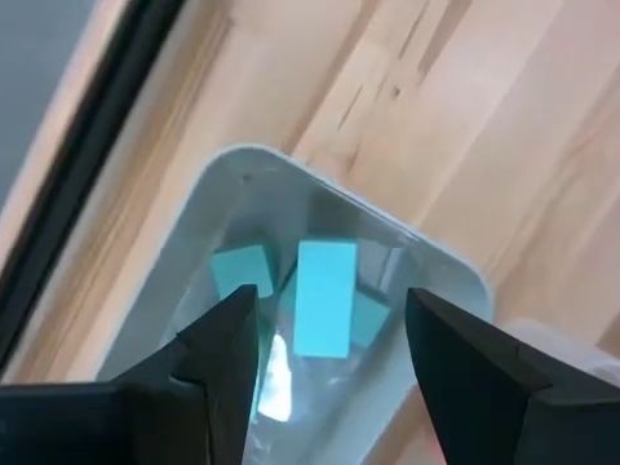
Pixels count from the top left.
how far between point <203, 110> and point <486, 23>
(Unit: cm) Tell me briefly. Best guess: 17 cm.
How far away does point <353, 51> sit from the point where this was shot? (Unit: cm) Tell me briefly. Somewhere near 24 cm.
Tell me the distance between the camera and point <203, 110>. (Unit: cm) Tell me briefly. 25 cm.
